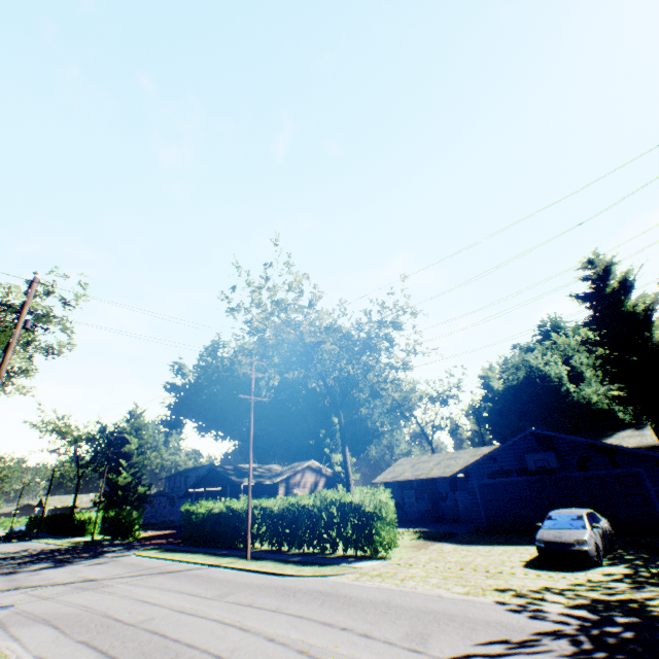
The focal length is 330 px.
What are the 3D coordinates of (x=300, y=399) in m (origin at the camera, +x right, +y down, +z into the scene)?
(-5.47, 12.95, 61.41)

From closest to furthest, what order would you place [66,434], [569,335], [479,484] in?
[479,484] < [66,434] < [569,335]

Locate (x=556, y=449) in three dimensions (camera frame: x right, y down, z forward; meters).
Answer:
(13.75, 7.26, 19.95)

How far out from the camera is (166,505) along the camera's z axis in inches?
2744

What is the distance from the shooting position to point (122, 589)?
14.2 m

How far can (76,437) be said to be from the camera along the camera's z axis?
6294 centimetres

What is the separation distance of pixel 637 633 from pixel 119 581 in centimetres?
1968

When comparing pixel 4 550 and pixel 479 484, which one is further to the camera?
pixel 4 550

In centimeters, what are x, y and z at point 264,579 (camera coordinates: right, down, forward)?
(-279, 1064, 1405)

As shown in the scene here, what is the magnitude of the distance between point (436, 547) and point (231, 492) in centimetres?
3340

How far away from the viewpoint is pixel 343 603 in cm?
1014

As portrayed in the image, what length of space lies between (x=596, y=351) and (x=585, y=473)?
51.1m

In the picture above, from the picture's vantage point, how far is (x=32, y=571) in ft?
67.1

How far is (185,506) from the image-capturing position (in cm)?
2783

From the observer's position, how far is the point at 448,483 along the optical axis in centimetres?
2830

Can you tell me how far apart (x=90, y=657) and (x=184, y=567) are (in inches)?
443

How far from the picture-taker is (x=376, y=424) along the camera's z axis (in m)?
70.7

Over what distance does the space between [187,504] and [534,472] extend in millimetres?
26243

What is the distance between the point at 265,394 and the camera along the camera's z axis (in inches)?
2479

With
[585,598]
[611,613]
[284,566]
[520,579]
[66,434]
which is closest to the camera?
[611,613]

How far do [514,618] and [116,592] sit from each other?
15.1m

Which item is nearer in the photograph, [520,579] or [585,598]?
[585,598]

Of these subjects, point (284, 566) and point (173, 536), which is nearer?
point (284, 566)
